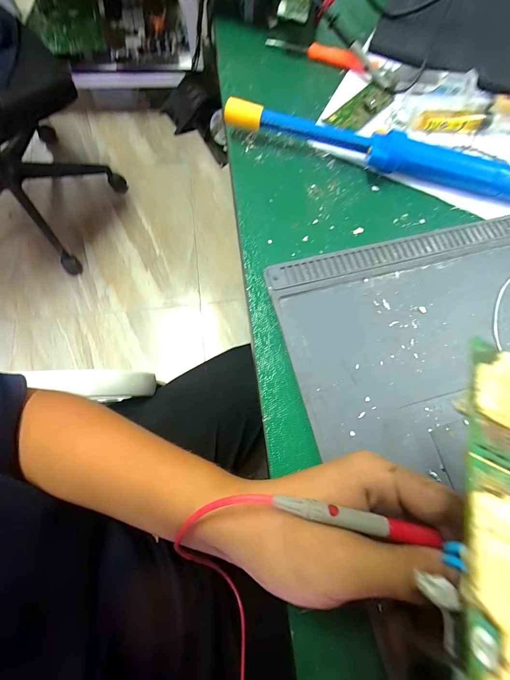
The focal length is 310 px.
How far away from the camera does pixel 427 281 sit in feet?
0.877

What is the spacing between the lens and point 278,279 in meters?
0.259

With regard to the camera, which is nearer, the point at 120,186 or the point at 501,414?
the point at 501,414

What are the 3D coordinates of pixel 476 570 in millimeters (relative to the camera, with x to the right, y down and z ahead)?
(63, 66, 88)

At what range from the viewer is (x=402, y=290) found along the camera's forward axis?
0.866 ft

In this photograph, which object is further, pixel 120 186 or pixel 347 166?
pixel 120 186

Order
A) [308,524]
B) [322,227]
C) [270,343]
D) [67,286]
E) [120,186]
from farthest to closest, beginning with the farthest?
[120,186], [67,286], [322,227], [270,343], [308,524]

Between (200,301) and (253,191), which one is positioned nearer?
(253,191)

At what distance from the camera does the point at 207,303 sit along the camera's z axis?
108.4 centimetres

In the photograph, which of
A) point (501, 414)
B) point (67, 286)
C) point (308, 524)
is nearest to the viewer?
point (501, 414)

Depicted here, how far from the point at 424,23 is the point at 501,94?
0.111 metres

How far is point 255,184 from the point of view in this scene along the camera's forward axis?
0.948 feet

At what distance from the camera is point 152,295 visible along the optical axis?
1.076 m

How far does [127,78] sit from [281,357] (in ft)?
4.863

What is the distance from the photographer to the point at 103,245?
3.822 ft

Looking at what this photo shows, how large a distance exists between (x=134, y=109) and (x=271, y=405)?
5.195 feet

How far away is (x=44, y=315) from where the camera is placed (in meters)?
1.045

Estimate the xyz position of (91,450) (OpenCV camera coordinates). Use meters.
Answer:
(-0.123, 0.083, 0.232)

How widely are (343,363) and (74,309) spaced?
3.475ft

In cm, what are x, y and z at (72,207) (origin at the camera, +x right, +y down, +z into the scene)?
(-68.0, -49.5, 115.6)

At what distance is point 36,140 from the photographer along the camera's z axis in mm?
1257

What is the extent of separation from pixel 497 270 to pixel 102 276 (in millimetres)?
1109

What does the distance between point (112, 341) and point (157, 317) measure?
0.571ft
